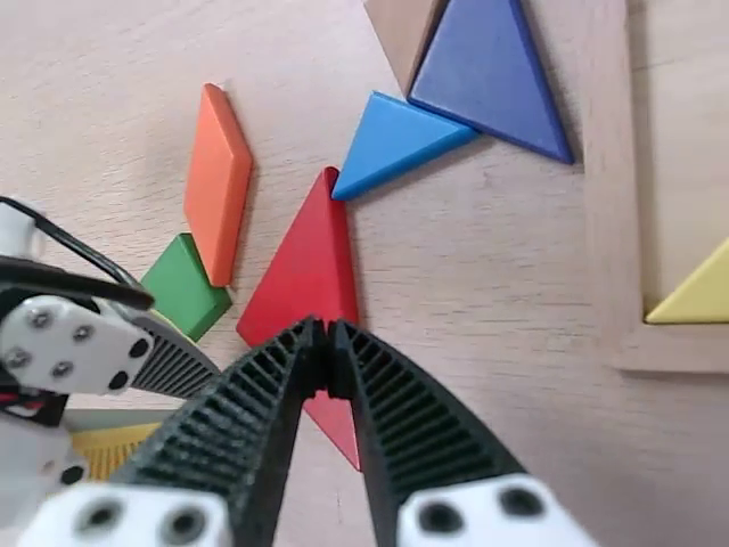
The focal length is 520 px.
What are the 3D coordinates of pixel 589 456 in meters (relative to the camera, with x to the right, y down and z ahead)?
(0.058, 0.048, 0.130)

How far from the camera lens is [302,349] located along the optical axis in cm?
11.8

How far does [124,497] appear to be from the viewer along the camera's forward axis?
0.248 feet

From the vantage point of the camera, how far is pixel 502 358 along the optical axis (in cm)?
14.2

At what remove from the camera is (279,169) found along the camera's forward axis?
7.44 inches

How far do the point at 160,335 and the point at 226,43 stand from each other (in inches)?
4.63

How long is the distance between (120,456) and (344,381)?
0.077m

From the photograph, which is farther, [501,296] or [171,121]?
[171,121]

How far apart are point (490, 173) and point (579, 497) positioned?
8.7 centimetres

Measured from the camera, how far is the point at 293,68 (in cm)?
18.2

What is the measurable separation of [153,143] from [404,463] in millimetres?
200

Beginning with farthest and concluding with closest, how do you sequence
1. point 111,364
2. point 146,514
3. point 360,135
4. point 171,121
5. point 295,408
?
point 171,121, point 360,135, point 111,364, point 295,408, point 146,514

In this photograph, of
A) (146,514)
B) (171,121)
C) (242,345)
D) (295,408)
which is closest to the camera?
(146,514)

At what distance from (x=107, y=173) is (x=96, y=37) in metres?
0.068

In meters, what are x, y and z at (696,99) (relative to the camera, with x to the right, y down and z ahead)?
(0.073, -0.036, 0.111)

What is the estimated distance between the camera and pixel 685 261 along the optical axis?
0.374ft

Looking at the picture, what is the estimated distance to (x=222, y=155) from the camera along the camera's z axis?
191mm

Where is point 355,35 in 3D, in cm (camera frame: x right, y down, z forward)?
(-0.1, -7.4, 16.6)

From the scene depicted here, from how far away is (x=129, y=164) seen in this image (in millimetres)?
247

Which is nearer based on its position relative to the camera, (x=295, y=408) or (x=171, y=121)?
(x=295, y=408)

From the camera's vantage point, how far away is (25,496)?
0.414 ft

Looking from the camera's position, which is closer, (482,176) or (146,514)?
(146,514)

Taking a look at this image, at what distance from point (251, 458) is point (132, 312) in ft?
0.259
